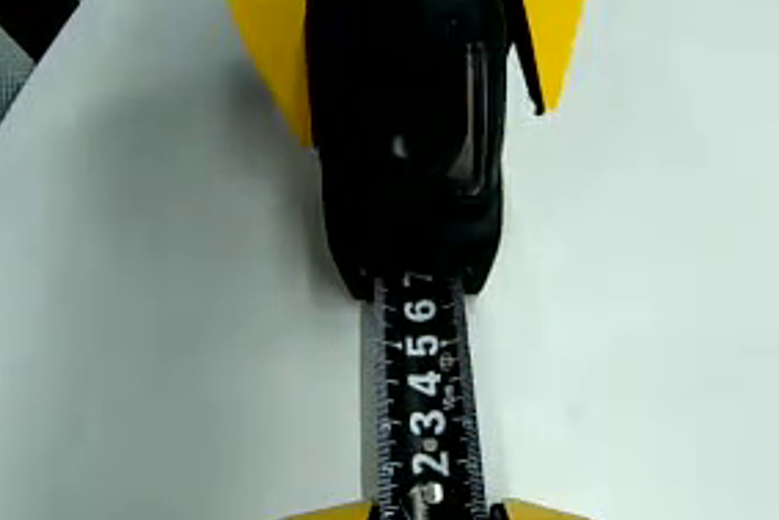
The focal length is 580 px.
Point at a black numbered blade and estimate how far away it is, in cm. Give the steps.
Pixel: (428, 438)
Endpoints: (378, 420), (475, 417)
Apparent span = √((475 - 378)² + (420 - 417)²) = 97 px
Physical span ≈ 2.2 cm
Distance from the camera = focal length · physical span / apparent span = 580 · 2.2 / 97 = 13.2 cm
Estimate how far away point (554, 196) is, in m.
0.190
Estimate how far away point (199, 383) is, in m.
0.146
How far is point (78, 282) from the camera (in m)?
0.165
